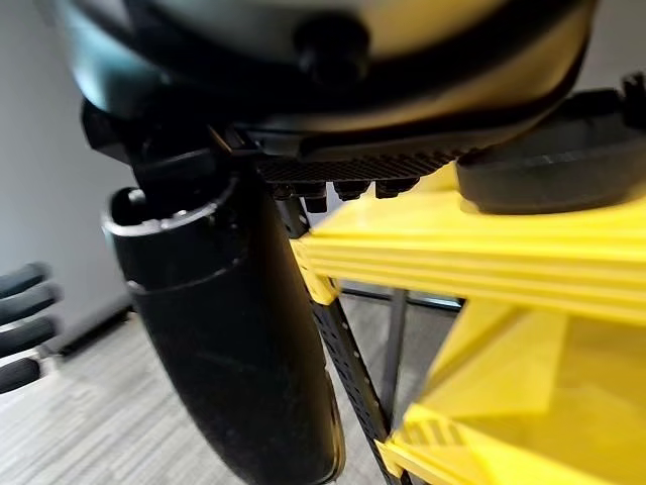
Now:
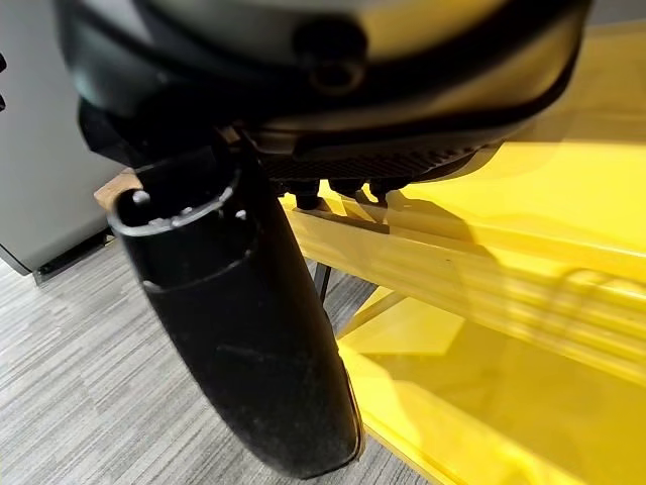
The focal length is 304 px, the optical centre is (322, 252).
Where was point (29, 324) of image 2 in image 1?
[49, 411]
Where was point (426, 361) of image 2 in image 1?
[531, 420]
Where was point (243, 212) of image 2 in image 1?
moved
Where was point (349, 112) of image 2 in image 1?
on the gripper
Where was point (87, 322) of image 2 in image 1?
[113, 406]
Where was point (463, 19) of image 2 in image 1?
on the gripper
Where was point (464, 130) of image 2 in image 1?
on the gripper
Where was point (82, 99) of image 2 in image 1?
on the gripper
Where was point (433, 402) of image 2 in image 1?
[555, 466]
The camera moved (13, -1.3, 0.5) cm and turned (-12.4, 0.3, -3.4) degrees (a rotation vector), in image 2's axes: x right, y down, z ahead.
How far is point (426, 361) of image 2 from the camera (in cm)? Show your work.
Match in image 1: (531, 420)
Lens distortion: small
Without the rotation = (531, 420) rotated by (12.4, -0.3, 3.4) degrees = (502, 352)
Parallax in x = 502 - 426 = 76 px
Pixels from centre = 502 - 322 = 180 px
Depth = (focal length · move right - pixels from centre · move ahead) / parallax = (304 · 13 - 180 · 0.5) / 76 = (3952 - 90) / 76 = 3862 / 76 = 50.8 cm
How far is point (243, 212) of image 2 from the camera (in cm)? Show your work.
Match in image 1: it moved, so can't triangulate
Depth by eye ≈ 5.6 cm
